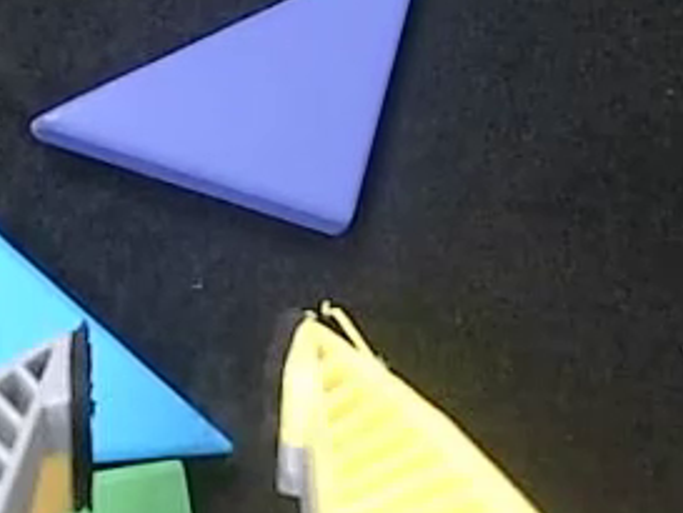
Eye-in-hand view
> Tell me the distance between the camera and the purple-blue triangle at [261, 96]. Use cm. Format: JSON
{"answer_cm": 16.4}
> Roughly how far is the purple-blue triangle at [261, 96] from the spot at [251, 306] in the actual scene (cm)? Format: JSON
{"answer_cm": 3.1}
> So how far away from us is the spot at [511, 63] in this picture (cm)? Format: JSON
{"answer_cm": 18.4}
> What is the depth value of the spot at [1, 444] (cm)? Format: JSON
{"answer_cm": 10.8}
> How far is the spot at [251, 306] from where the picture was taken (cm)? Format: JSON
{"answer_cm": 16.6}
